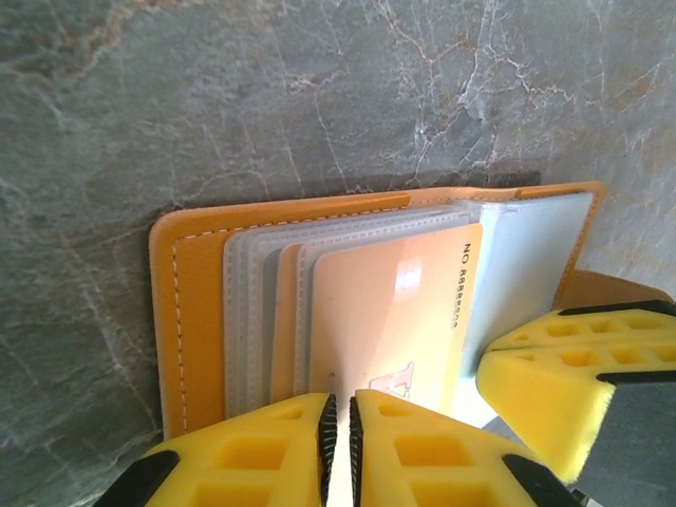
Right now, the tan card at 391,300 is 3 cm from the gripper tips.
